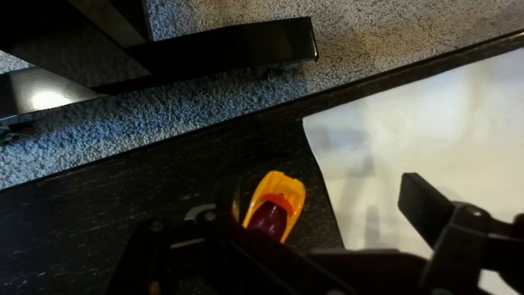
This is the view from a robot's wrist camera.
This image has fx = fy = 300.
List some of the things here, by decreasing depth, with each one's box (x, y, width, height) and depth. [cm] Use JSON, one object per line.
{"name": "white paper sheet", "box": [303, 49, 221, 209], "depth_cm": 20.1}
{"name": "orange toy car", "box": [242, 171, 64, 72], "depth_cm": 17.4}

